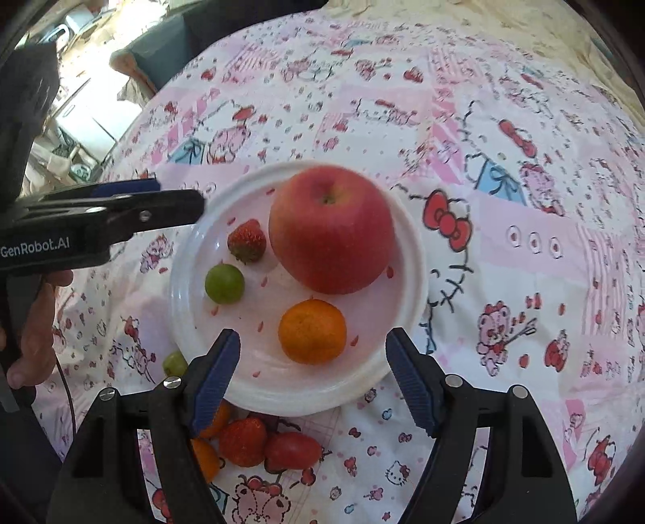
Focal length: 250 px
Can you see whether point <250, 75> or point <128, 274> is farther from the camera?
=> point <250, 75>
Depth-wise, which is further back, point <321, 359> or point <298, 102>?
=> The more distant is point <298, 102>.
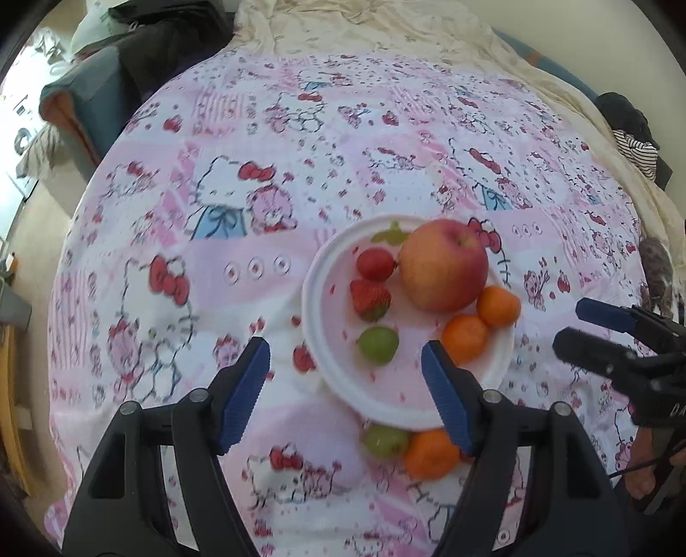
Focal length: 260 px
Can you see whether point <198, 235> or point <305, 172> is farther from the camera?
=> point <305, 172>
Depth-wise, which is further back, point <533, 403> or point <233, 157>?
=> The more distant is point <233, 157>.
